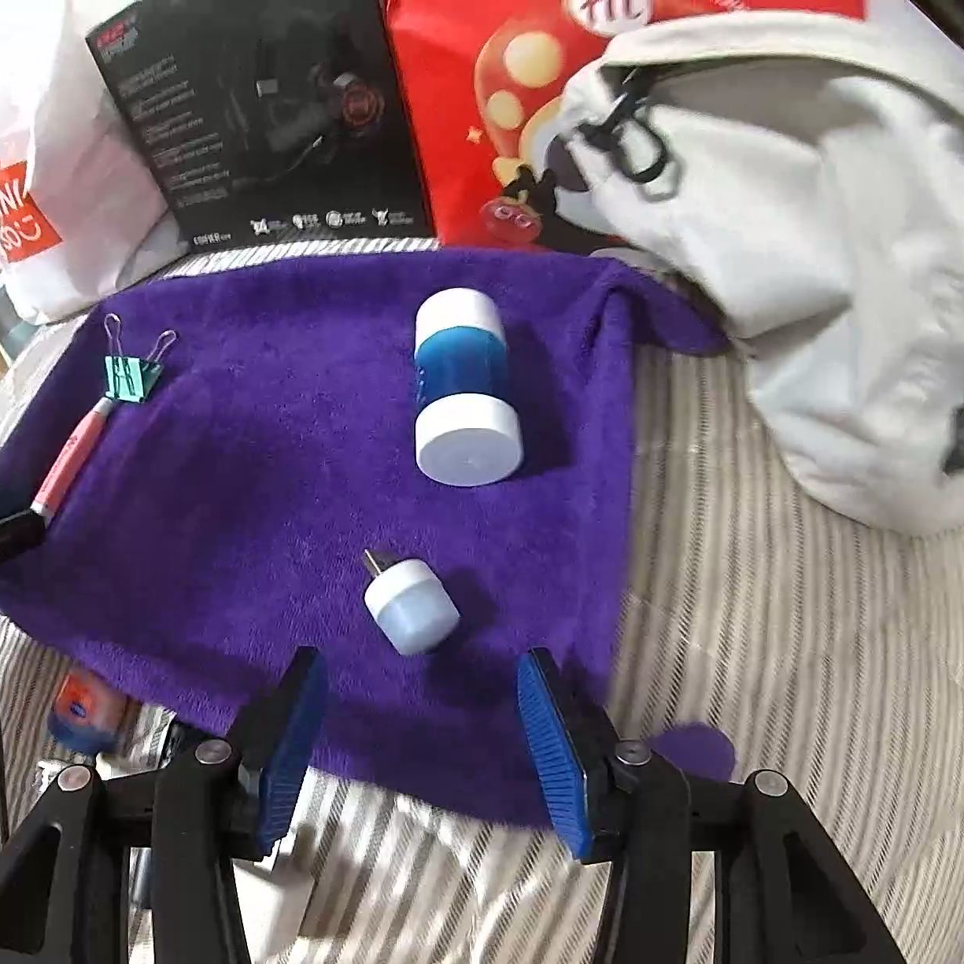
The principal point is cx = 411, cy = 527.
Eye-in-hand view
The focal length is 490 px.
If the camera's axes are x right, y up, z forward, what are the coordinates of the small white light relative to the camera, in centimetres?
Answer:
[-0.3, -2.0, 13.9]
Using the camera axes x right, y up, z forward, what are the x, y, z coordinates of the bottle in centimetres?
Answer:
[1.5, 4.9, 15.5]
